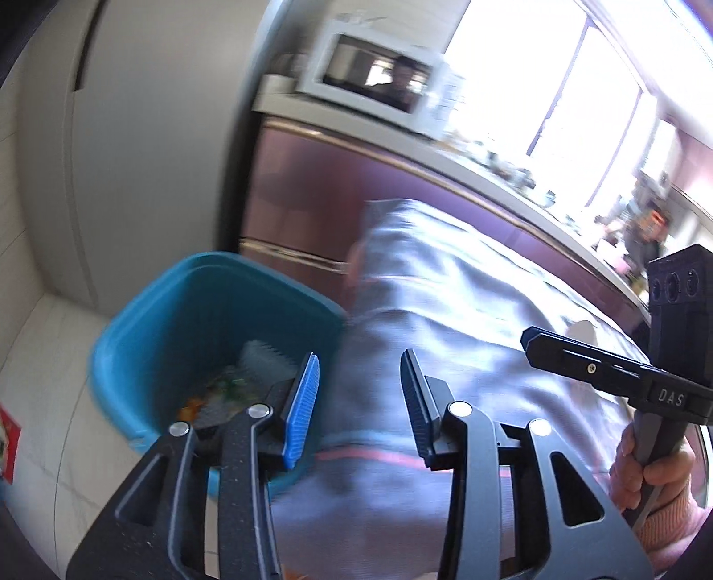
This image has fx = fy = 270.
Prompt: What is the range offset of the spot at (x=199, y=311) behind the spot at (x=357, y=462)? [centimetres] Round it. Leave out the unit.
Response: 14

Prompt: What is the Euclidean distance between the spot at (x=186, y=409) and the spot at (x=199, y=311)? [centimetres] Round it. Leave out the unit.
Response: 13

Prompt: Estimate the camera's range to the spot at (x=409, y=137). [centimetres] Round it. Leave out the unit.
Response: 54

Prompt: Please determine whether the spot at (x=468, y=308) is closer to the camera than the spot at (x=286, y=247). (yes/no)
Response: Yes.

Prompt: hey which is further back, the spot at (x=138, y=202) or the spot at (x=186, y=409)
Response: spot at (x=138, y=202)

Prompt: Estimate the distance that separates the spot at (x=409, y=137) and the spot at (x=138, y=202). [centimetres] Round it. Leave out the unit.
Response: 63

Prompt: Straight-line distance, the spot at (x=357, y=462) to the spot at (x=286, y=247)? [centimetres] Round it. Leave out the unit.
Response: 62

